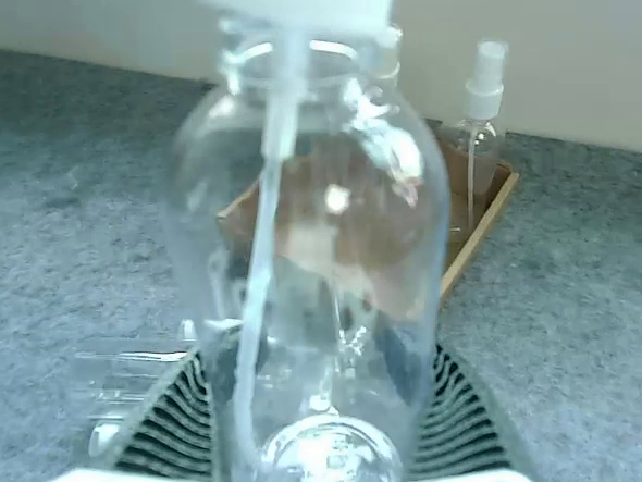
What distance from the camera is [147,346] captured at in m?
0.307

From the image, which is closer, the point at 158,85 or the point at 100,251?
the point at 100,251

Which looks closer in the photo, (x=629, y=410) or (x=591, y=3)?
(x=629, y=410)

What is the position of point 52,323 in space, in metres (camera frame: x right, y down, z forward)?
(-0.169, 0.052, 0.319)

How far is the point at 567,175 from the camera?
0.400 metres

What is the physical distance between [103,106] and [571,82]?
1.360 feet

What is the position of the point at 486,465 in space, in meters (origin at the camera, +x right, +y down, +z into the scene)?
(0.027, 0.037, 0.080)

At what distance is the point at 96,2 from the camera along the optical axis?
465 millimetres

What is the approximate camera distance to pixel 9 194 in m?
0.395

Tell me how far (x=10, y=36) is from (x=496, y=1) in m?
0.484

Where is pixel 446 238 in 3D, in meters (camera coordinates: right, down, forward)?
(0.086, -0.001, 0.331)

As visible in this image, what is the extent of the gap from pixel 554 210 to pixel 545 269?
0.062 metres

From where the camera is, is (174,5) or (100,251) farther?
(174,5)

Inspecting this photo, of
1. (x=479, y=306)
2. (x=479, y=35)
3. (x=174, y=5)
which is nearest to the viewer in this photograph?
(x=479, y=306)

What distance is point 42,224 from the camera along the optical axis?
37.4 cm

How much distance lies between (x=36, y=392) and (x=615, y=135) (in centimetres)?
47.3

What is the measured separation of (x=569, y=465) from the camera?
0.839 ft

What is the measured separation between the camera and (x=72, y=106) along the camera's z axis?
47.0cm

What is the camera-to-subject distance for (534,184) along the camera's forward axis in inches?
15.49

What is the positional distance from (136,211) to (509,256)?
11.01 inches

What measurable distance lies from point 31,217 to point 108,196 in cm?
5.5

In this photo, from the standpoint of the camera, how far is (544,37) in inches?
14.82

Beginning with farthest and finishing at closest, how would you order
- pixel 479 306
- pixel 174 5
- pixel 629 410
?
pixel 174 5, pixel 479 306, pixel 629 410
